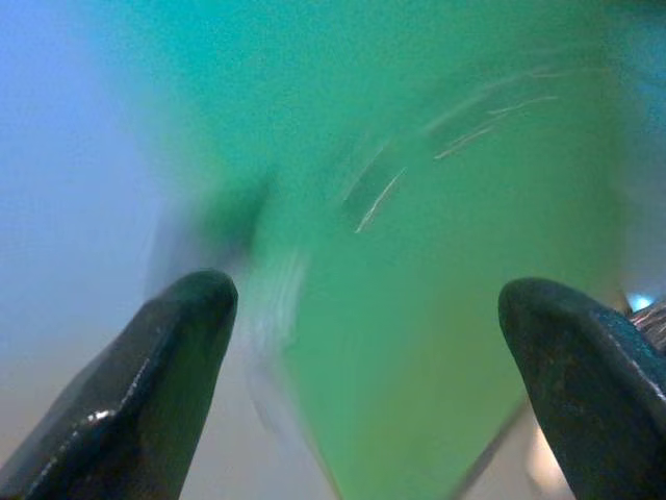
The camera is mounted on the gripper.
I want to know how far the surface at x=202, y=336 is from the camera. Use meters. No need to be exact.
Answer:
0.08 m.
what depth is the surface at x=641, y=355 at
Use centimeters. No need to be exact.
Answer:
6 cm.
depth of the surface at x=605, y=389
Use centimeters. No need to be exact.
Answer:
7 cm.
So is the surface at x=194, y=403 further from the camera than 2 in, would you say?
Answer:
Yep.
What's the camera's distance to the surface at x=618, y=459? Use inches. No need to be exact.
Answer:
3 in.
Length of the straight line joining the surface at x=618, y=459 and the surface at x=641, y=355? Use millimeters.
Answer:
18 mm.
